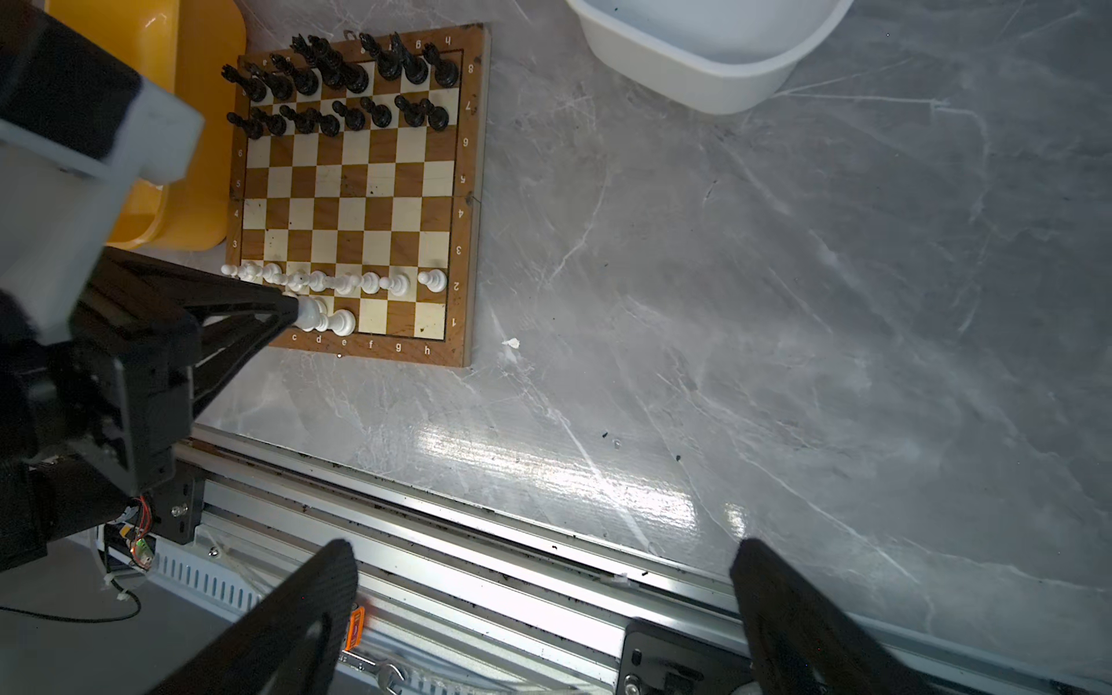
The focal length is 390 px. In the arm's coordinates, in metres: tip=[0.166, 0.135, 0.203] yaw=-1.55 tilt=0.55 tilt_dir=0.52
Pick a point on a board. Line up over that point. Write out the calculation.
Board: pixel (361, 201)
Going straight down, the gripper lands at: (615, 414)
Error right in the image ≈ -0.200 m
Error up in the image ≈ 0.154 m
Image right, in the arm's axes = (cos(yaw), sin(yaw)) = (cos(-1.55), sin(-1.55)) = (0.021, -1.000)
Image up, in the arm's axes = (-sin(yaw), cos(yaw)) = (1.000, 0.021)
Move = error right * image right + error up * image up = -0.200 * (0.021, -1.000) + 0.154 * (1.000, 0.021) = (0.150, 0.203) m
Goal = tip + move = (0.166, 0.135) + (0.150, 0.203) = (0.316, 0.338) m
Distance to move = sqrt(0.150^2 + 0.203^2) = 0.252 m
Lined up before the move (within 0.02 m)? 0.252 >= 0.02, so no
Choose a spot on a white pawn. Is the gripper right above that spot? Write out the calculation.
White pawn: pixel (430, 278)
Going straight down, the gripper lands at: (615, 414)
Error right in the image ≈ -0.128 m
Error up in the image ≈ 0.092 m
Image right, in the arm's axes = (cos(yaw), sin(yaw)) = (cos(-1.55), sin(-1.55)) = (0.021, -1.000)
Image up, in the arm's axes = (-sin(yaw), cos(yaw)) = (1.000, 0.021)
Move = error right * image right + error up * image up = -0.128 * (0.021, -1.000) + 0.092 * (1.000, 0.021) = (0.089, 0.130) m
Goal = tip + move = (0.166, 0.135) + (0.089, 0.130) = (0.255, 0.265) m
Distance to move = sqrt(0.089^2 + 0.130^2) = 0.158 m
Lined up (within 0.02 m)? 0.158 >= 0.02, so no
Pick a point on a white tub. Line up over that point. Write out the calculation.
White tub: pixel (712, 32)
Going straight down, the gripper lands at: (615, 414)
Error right in the image ≈ 0.066 m
Error up in the image ≈ 0.242 m
Image right, in the arm's axes = (cos(yaw), sin(yaw)) = (cos(-1.55), sin(-1.55)) = (0.021, -1.000)
Image up, in the arm's axes = (-sin(yaw), cos(yaw)) = (1.000, 0.021)
Move = error right * image right + error up * image up = 0.066 * (0.021, -1.000) + 0.242 * (1.000, 0.021) = (0.243, -0.061) m
Goal = tip + move = (0.166, 0.135) + (0.243, -0.061) = (0.409, 0.074) m
Distance to move = sqrt(0.243^2 + (-0.061)^2) = 0.251 m
Lined up before the move (within 0.02 m)? 0.251 >= 0.02, so no
